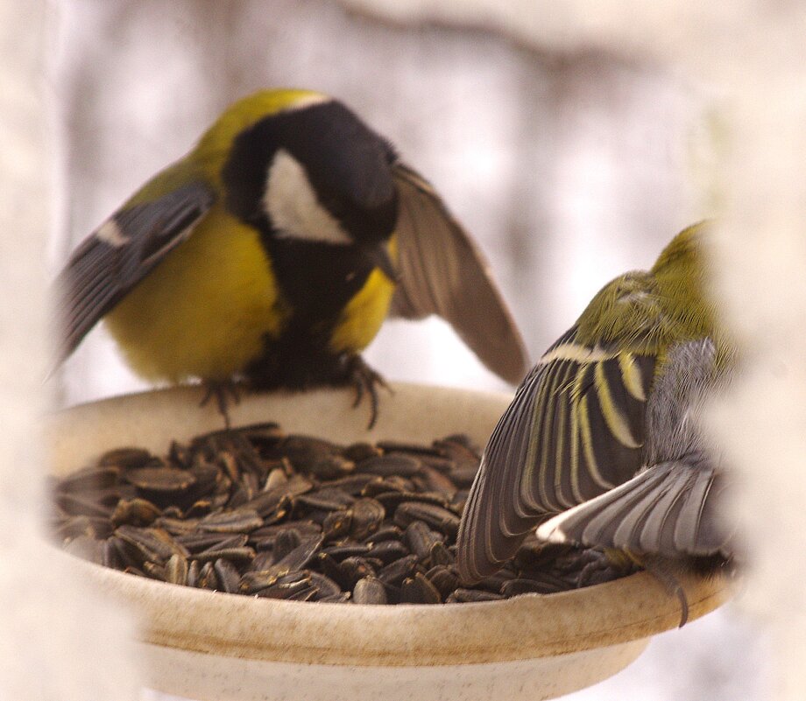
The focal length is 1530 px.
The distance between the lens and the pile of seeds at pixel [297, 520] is 267mm.
